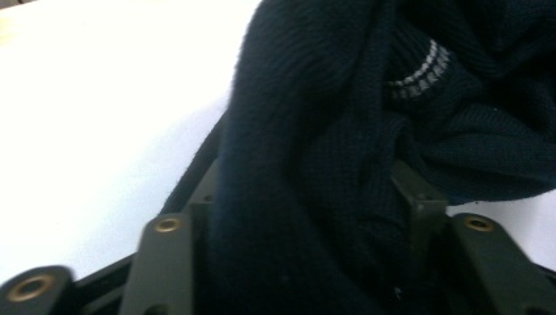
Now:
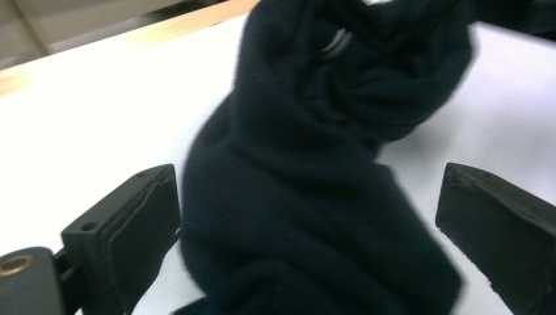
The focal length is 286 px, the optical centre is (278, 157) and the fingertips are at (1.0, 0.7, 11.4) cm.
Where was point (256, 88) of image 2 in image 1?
[268, 213]
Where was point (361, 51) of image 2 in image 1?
[460, 84]
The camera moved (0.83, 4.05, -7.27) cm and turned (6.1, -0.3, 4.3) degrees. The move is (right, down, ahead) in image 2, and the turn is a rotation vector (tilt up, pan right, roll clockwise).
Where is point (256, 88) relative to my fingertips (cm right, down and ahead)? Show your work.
Same point in image 1: (268, 213)
Lens distortion: small
Corrected for the turn = (268, 213) rotated by (-6.1, 0.3, -4.3) degrees = (275, 246)
Parallax in y = 246 - 88 = 158 px
Pixels from centre = 246 - 157 = 89 px
Depth = (focal length × move down - pixels from centre × move ahead) / parallax = (286 × 4.05 - 89 × (-7.27)) / 158 = (1158.3 - (-647.03)) / 158 = 1805.33 / 158 = 11.4 cm
Right of the camera = (x - centre x) × depth / focal length = (256 - 278) × 11.4 / 286 = -0.9 cm
Down from the camera = (y - centre y) × depth / focal length = (88 - 157) × 11.4 / 286 = -2.8 cm
Offset = (right, down, depth) - fingertips = (-0.9, -2.8, 11.4) - (1.0, 0.7, 11.4) = (-1.9, -3.5, 0.0) cm
Would the fingertips close on that exact spot? no
